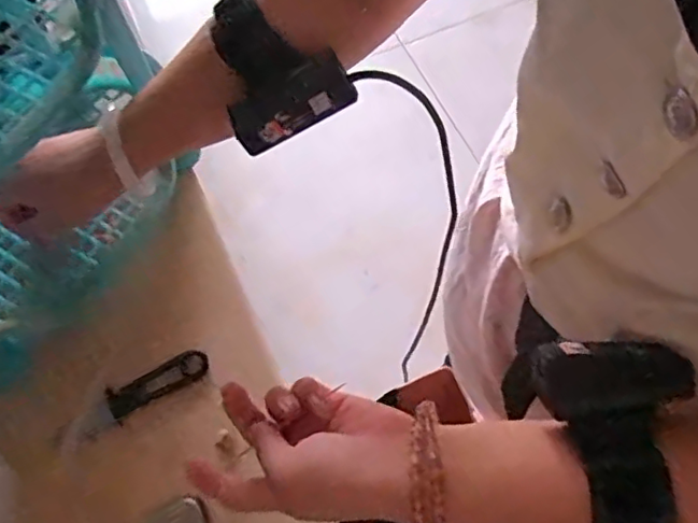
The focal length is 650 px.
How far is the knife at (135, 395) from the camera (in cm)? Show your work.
Opposite edges: (76, 432), (207, 355)
Actual size across the line of sight ≈ 11.0 cm
Size in the image = sqrt((207 - 76)^2 + (432 - 355)^2) = 152 px
Depth = focal length * actual size / size in the image = 650 * 11.0 / 152 = 47.0 cm
